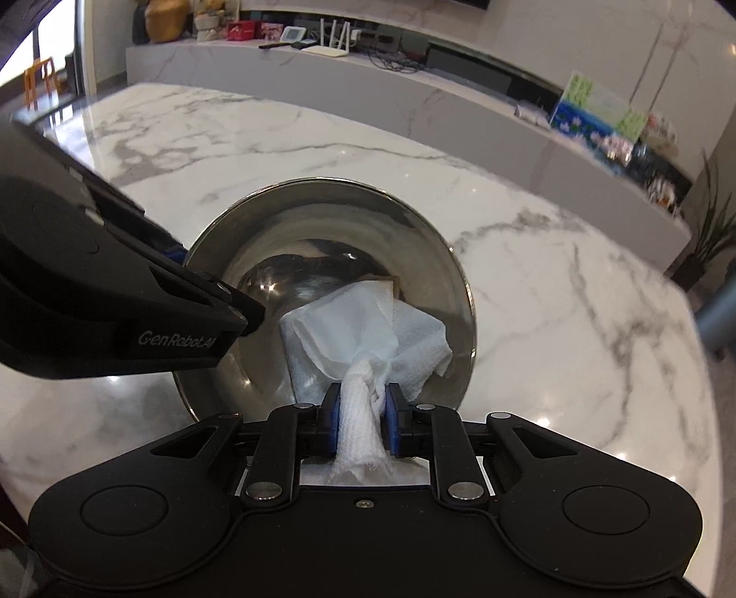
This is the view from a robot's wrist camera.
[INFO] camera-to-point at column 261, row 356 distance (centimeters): 15
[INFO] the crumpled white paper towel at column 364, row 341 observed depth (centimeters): 14
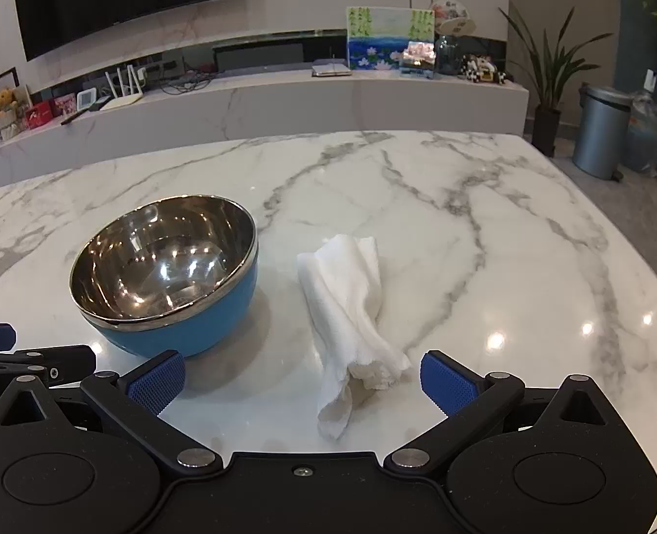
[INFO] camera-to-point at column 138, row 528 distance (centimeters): 4
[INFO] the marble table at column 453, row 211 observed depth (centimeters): 37
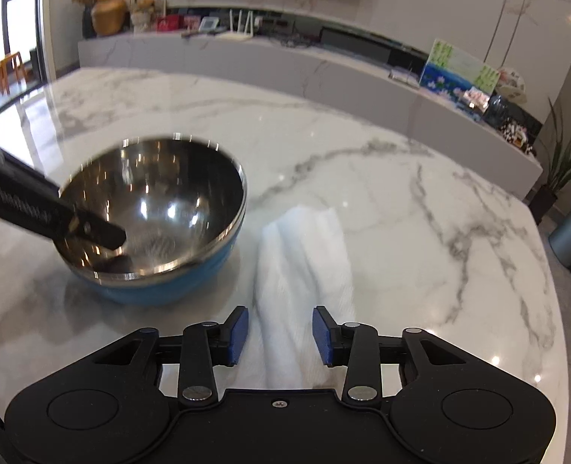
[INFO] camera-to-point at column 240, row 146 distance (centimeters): 33
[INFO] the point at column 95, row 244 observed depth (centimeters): 15
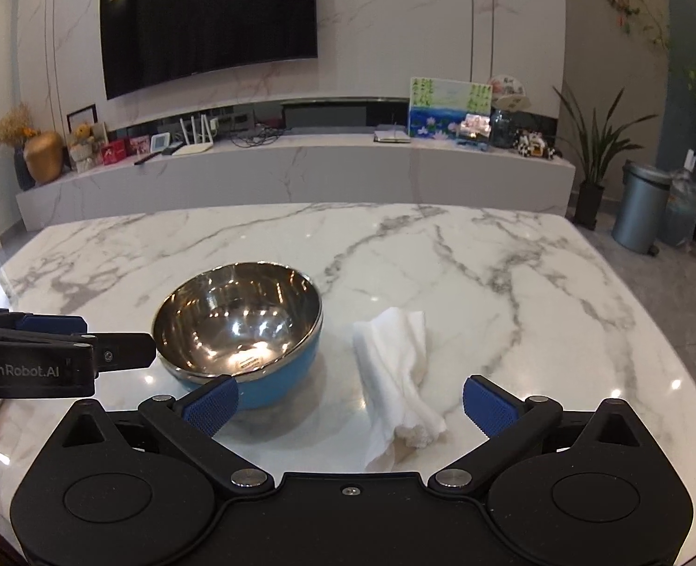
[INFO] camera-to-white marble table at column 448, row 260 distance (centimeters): 43
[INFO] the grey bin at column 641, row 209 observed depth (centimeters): 119
